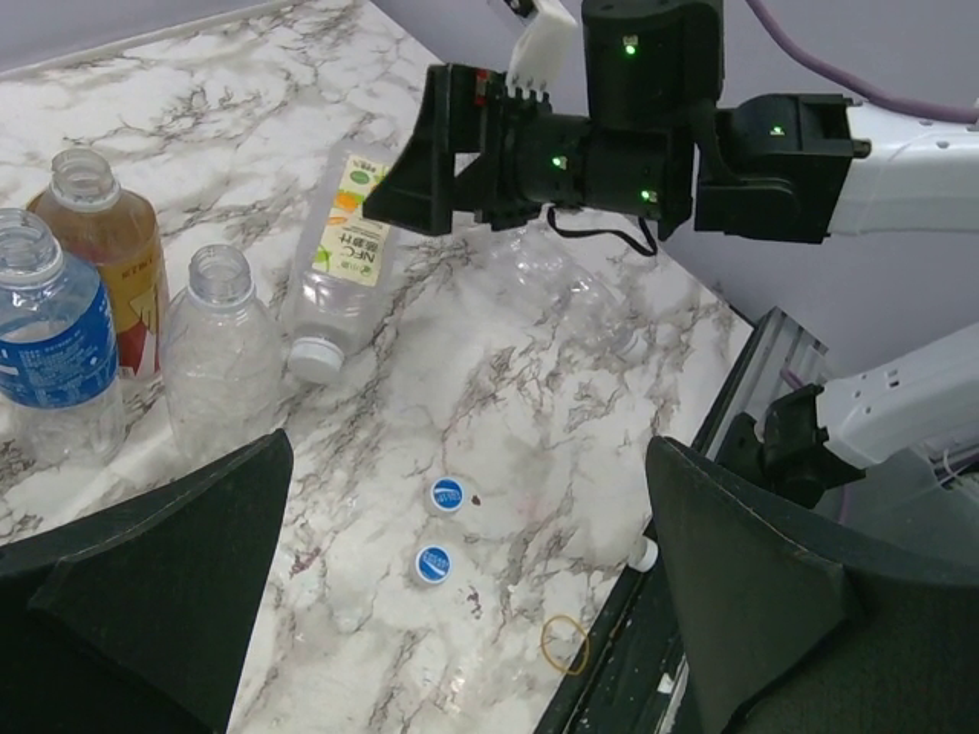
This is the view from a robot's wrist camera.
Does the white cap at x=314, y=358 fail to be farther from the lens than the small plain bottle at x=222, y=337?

No.

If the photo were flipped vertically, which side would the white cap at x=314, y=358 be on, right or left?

Left.

